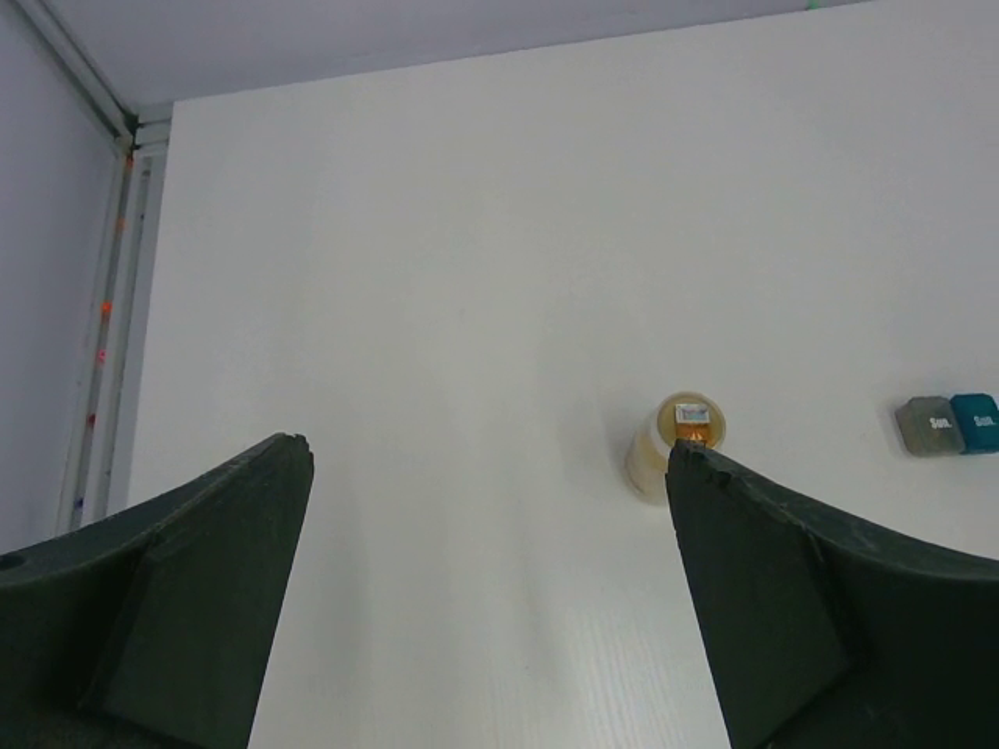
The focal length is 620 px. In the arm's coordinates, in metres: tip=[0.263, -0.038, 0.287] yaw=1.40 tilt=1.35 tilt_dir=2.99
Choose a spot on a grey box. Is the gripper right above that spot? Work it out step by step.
Grey box: at (927, 422)
Going straight down, the gripper lands at: (517, 597)
Offset right in the image ~ 0.275 m
Offset up in the image ~ 0.103 m
Image right, in the arm's axes = (cos(yaw), sin(yaw)) = (cos(1.40), sin(1.40)) = (0.170, 0.985)
Image up, in the arm's axes = (-sin(yaw), cos(yaw)) = (-0.985, 0.170)
Move = offset right * image right + offset up * image up = 0.275 * (0.170, 0.985) + 0.103 * (-0.985, 0.170) = (-0.055, 0.288) m
New position = tip + move = (0.263, -0.038) + (-0.055, 0.288) = (0.208, 0.250) m
Distance to move = sqrt((-0.055)**2 + 0.288**2) = 0.293 m
Lined up (within 0.02 m)? 0.293 >= 0.02, so no
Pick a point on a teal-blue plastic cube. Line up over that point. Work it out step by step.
Teal-blue plastic cube: at (976, 412)
Going straight down, the gripper lands at: (517, 597)
Offset right in the image ~ 0.308 m
Offset up in the image ~ 0.109 m
Image right, in the arm's axes = (cos(yaw), sin(yaw)) = (cos(1.40), sin(1.40)) = (0.170, 0.985)
Image up, in the arm's axes = (-sin(yaw), cos(yaw)) = (-0.985, 0.170)
Move = offset right * image right + offset up * image up = 0.308 * (0.170, 0.985) + 0.109 * (-0.985, 0.170) = (-0.055, 0.322) m
New position = tip + move = (0.263, -0.038) + (-0.055, 0.322) = (0.208, 0.284) m
Distance to move = sqrt((-0.055)**2 + 0.322**2) = 0.327 m
Lined up already (within 0.02 m)? 0.327 >= 0.02, so no
